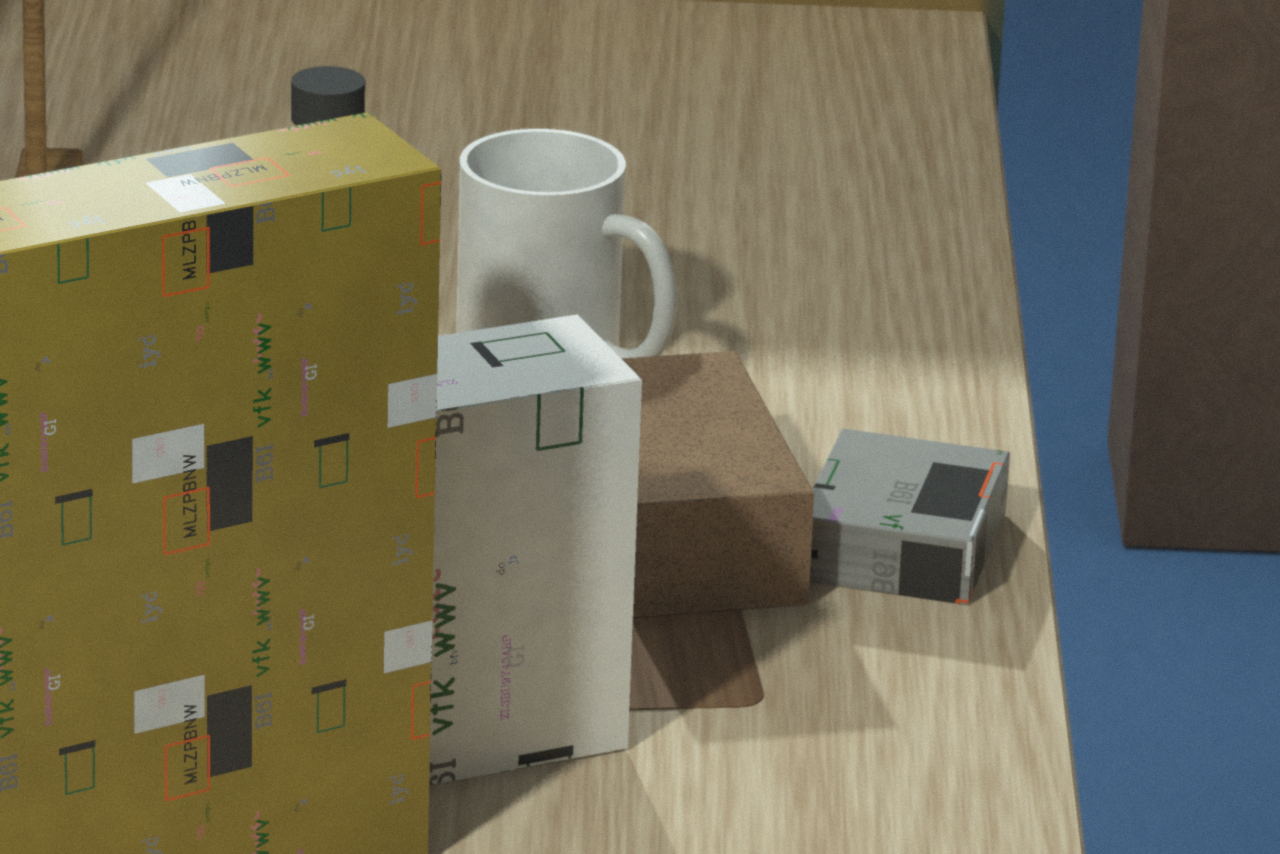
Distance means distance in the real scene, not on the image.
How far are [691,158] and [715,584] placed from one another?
48.5cm

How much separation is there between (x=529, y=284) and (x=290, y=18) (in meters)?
0.498

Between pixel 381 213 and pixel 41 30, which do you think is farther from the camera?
pixel 41 30

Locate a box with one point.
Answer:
[906, 515]

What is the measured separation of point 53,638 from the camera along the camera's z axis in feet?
6.341

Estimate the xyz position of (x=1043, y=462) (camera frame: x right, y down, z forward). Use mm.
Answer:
(305, 27, 4034)

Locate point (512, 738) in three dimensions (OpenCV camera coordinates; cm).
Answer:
(-5.1, 12.4, 212.2)

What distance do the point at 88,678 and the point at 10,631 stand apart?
4.1 cm

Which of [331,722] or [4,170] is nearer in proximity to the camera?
[331,722]

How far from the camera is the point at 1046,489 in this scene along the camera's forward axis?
157.24 inches

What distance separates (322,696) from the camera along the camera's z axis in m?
2.006

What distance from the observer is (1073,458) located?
404.2 cm

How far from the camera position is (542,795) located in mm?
2115

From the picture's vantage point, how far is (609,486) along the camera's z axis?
82.29 inches

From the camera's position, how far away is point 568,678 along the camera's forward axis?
2.121m

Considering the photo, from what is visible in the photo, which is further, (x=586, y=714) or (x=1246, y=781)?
(x=1246, y=781)

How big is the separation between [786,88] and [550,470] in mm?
736

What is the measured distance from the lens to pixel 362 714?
2.019 meters
